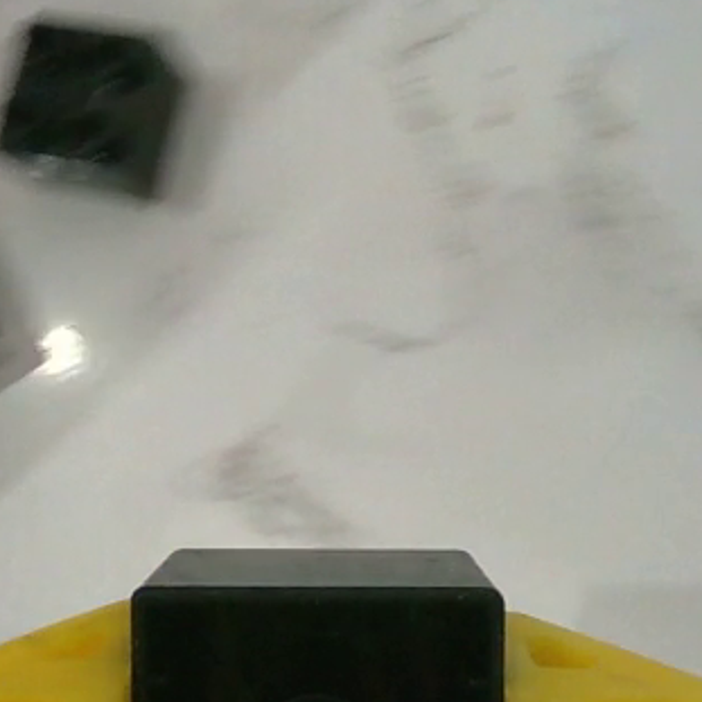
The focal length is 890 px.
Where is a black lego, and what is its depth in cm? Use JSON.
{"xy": [319, 669], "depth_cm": 7.4}
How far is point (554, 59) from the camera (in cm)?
18.1
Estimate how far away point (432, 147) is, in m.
0.182
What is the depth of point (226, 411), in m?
0.182
